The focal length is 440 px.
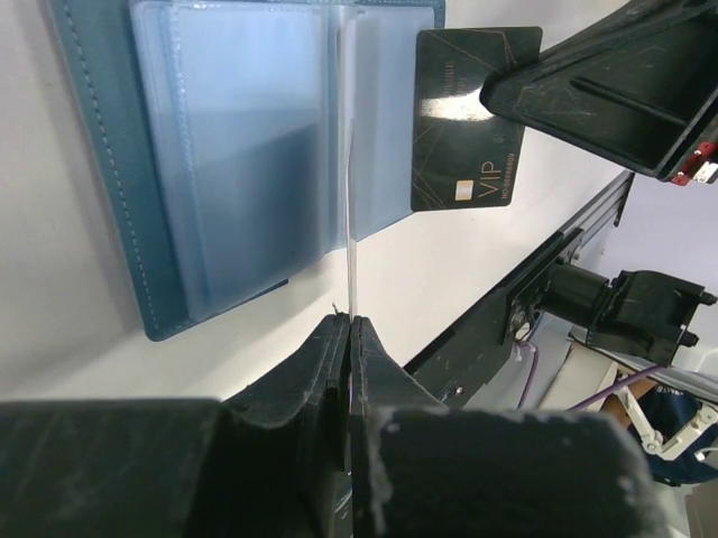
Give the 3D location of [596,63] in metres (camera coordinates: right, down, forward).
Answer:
(0.097, -0.088, 0.182)

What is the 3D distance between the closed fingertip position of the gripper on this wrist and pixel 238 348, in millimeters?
61

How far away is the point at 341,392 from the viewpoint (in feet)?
0.331

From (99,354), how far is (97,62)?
86 mm

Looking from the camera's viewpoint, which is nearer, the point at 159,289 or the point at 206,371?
the point at 159,289

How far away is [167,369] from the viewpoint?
16.1 centimetres

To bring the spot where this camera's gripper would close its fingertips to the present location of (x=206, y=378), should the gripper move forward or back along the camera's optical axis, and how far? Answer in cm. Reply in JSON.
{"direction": "forward", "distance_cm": 2.8}

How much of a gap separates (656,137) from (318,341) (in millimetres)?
176

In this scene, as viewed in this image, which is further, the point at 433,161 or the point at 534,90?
the point at 433,161

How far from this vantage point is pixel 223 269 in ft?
0.494

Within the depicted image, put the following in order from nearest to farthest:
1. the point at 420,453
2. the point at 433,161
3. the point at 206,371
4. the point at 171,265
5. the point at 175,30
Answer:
the point at 420,453 < the point at 175,30 < the point at 171,265 < the point at 206,371 < the point at 433,161

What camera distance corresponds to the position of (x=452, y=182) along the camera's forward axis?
22.3 centimetres

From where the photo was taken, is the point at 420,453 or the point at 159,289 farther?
the point at 159,289

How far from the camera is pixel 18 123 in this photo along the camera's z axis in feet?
0.330

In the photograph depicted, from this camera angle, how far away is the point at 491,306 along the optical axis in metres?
0.402

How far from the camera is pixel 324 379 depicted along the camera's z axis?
0.291 ft

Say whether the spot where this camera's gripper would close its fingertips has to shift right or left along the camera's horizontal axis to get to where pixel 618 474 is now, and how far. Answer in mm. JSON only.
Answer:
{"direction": "right", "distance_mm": 23}

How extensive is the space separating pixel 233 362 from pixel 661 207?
2.379 feet

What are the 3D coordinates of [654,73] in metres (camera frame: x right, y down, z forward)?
(0.120, -0.082, 0.179)

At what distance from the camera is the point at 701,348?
39.0 cm

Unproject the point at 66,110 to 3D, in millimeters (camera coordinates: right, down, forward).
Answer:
(-73, -40, 107)

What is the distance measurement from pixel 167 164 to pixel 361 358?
7.7 centimetres

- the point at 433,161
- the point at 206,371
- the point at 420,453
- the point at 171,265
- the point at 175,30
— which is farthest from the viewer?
the point at 433,161

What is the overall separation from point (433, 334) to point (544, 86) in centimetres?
19.4

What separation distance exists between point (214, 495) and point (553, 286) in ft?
1.646

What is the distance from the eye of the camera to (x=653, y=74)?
0.587 ft

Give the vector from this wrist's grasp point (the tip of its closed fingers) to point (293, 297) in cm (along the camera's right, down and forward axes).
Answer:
(-2.7, -0.5, 4.8)
